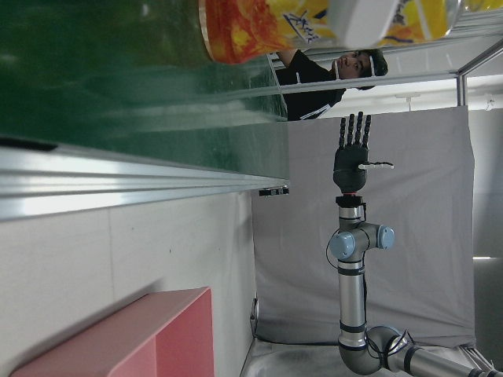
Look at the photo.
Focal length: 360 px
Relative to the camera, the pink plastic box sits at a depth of 24 inches.
